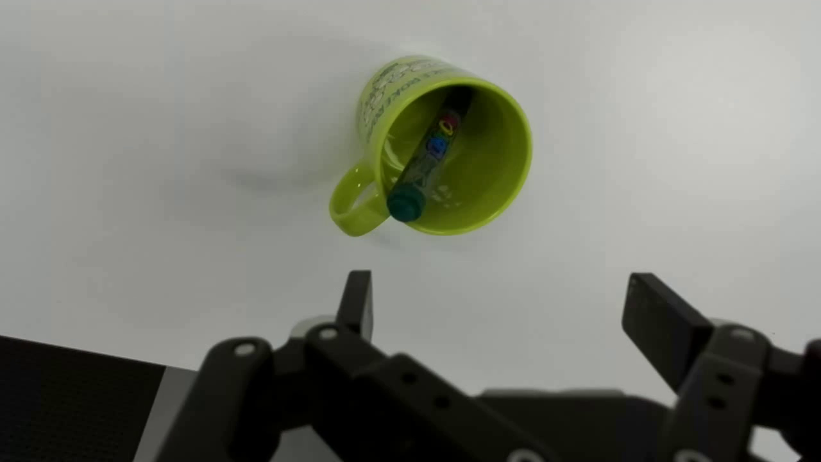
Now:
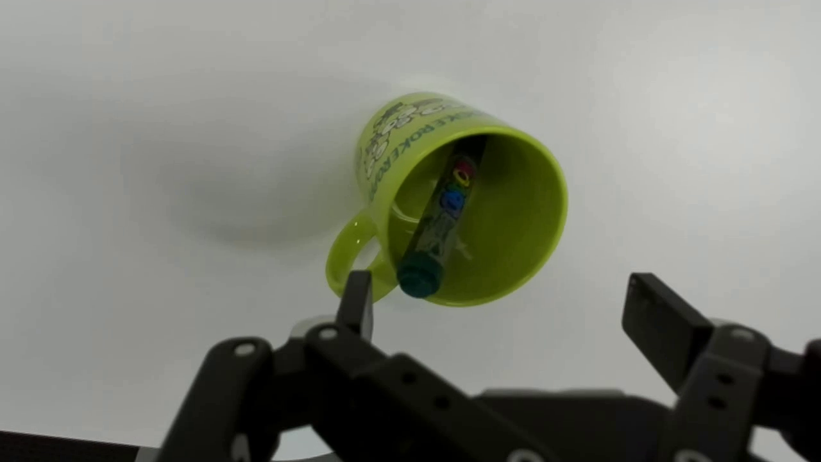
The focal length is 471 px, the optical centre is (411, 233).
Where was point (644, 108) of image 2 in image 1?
[615, 76]
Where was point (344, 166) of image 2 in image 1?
[347, 120]
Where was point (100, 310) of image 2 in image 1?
[136, 241]
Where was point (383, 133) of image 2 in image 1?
[380, 87]
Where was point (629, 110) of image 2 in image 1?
[602, 76]
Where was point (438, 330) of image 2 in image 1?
[429, 273]
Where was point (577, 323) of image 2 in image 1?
[555, 273]
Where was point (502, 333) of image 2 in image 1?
[486, 279]
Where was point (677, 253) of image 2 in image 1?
[647, 211]
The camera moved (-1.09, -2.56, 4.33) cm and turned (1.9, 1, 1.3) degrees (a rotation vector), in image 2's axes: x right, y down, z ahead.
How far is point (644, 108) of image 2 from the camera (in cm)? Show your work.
Match in image 1: (615, 76)
Lens distortion: small
With the camera's turn undone = (615, 76) rotated by (-1.9, -1, -1.3) degrees = (600, 90)
Parallax in x = 600 - 644 = -44 px
Pixels from centre = 600 - 411 = 189 px
Depth = (focal length * move right - pixels from centre * move ahead) / parallax = (471 * (-1.09) - 189 * 4.33) / (-44) = (-513.39 - 818.37) / (-44) = -1331.76 / (-44) = 30.3 cm
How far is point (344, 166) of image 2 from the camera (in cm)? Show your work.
Match in image 1: (347, 120)
Lens distortion: small
With the camera's turn undone = (347, 120) rotated by (-1.9, -1, -1.3) degrees = (337, 138)
Parallax in y = 138 - 166 = -28 px
Pixels from centre = 138 - 233 = -95 px
Depth = (focal length * move down - pixels from centre * move ahead) / parallax = (471 * (-2.56) - (-95) * 4.33) / (-28) = (-1205.76 - (-411.35)) / (-28) = -794.41 / (-28) = 28.4 cm
